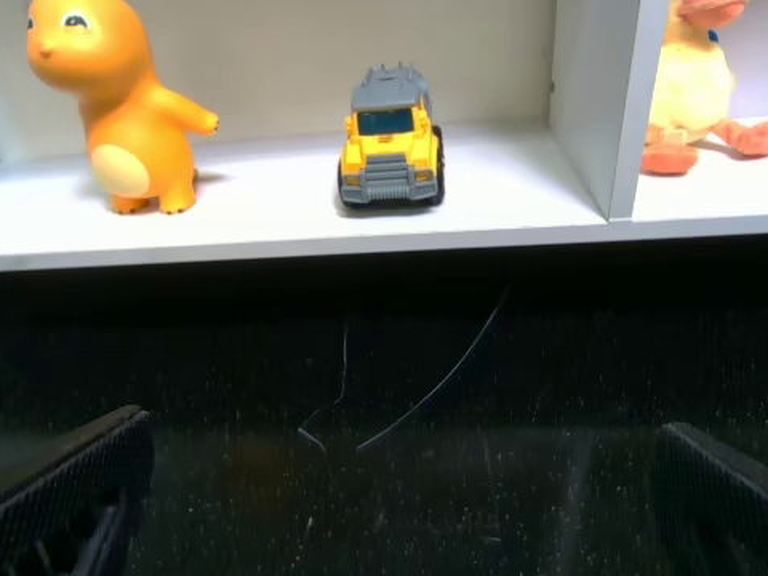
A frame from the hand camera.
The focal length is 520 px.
Q1. need distance the yellow duck plush at (690, 112) to the yellow toy truck at (391, 162)
Use centimetres. Reply in plain English.
A1. roughly 20.8 cm

Q2. Width of the yellow toy truck greater than 2.4 cm?
A2. Yes.

Q3. How far into the scene is the yellow toy truck, counting from the camera? Use centimetres. Reply in plain English.
A3. The camera is 29.5 cm from the yellow toy truck.

Q4. Compute the depth of the yellow duck plush in camera coordinates. Use centimetres. Reply in plain English.
A4. It's 33.9 cm away.

